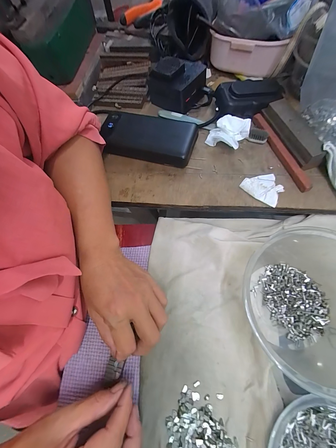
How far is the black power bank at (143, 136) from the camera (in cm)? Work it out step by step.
Edges: (100, 129), (194, 147)
True size: about 15.2 cm
Size in pixels = sqrt((194 - 100)^2 + (147 - 129)^2) = 96 px
Focal length: about 190 px
Distance from the camera = focal length * true size / size in pixels = 190 * 15.2 / 96 = 30.1 cm
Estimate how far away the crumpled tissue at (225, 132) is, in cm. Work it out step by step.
Edges: (210, 130), (247, 137)
True size: about 5.9 cm
Size in pixels = sqrt((247 - 210)^2 + (137 - 130)^2) = 38 px
Distance from the camera = focal length * true size / size in pixels = 190 * 5.9 / 38 = 29.5 cm
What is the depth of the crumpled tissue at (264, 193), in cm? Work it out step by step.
Edges: (240, 183), (277, 203)
True size: about 5.8 cm
Size in pixels = sqrt((277 - 240)^2 + (203 - 183)^2) = 42 px
Distance from the camera = focal length * true size / size in pixels = 190 * 5.8 / 42 = 26.2 cm
